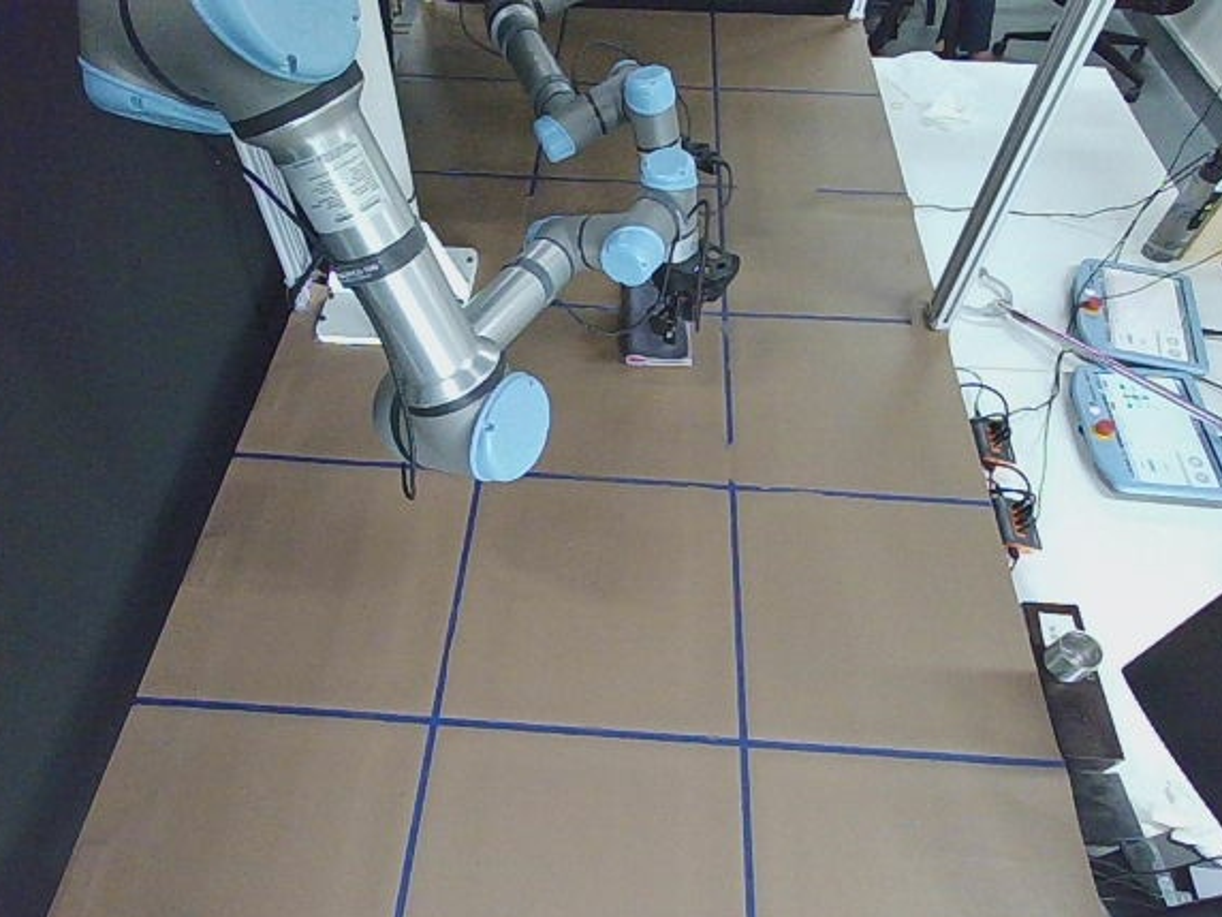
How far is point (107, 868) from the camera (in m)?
0.919
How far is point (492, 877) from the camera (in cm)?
91.6
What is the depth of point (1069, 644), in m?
1.097
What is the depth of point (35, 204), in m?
0.882
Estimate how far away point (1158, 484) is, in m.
1.324
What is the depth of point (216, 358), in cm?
138.9
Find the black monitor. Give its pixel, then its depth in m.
(1205, 685), 0.879 m
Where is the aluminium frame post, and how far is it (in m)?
(1075, 33), 1.015 m
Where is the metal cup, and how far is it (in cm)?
(1071, 657), 107.8 cm
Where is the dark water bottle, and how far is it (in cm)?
(1220, 167), 157.0 cm
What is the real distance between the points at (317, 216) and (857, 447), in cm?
92.0
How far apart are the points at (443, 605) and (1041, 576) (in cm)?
94.3
